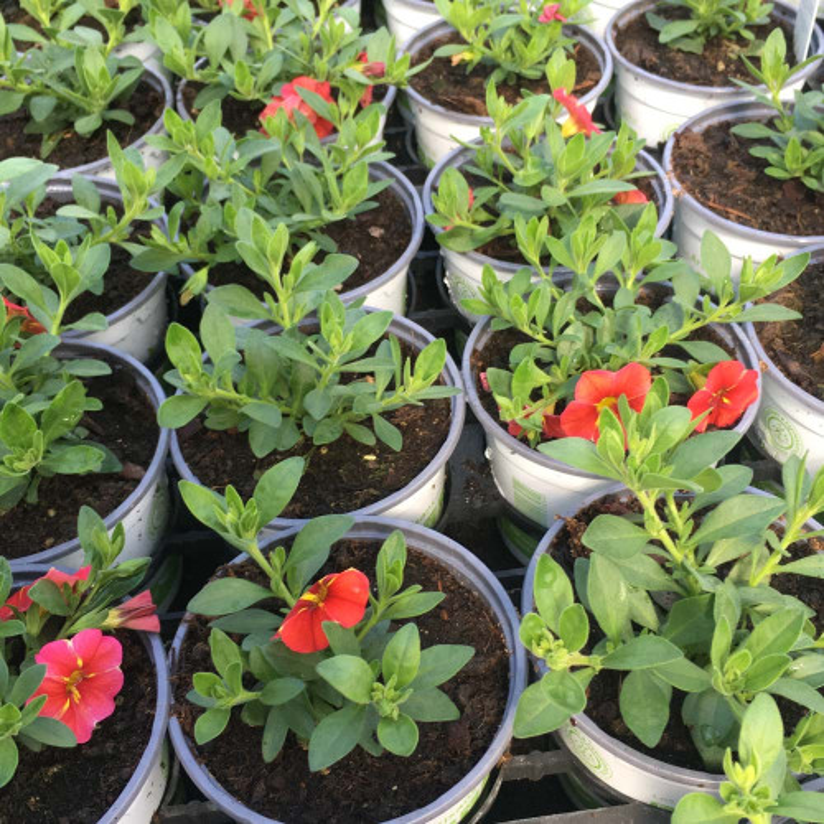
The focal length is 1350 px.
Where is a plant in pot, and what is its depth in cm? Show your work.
Location: (605, 348)
Opposite edges: (480, 421), (803, 259)
Size in the image = sqrt((803 - 480)^2 + (421 - 259)^2) = 361 px
Actual size ≈ 13.0 cm
Distance from the camera = focal length * actual size / size in the image = 1350 * 13.0 / 361 = 48.6 cm
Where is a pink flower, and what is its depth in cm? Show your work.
Location: (81, 681)
Opposite edges: (70, 729), (93, 630)
Size in the image = sqrt((93 - 70)^2 + (729 - 630)^2) = 102 px
Actual size ≈ 3.1 cm
Distance from the camera = focal length * actual size / size in the image = 1350 * 3.1 / 102 = 41.0 cm
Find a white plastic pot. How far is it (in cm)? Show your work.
Location: (422, 485)
Opposite edges: (185, 478), (462, 426)
Size in the image = sqrt((462 - 185)^2 + (478 - 426)^2) = 282 px
Actual size ≈ 10.0 cm
Distance from the camera = focal length * actual size / size in the image = 1350 * 10.0 / 282 = 47.9 cm
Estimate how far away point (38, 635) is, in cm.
43.1
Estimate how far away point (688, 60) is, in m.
0.641
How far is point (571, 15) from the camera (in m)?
0.612
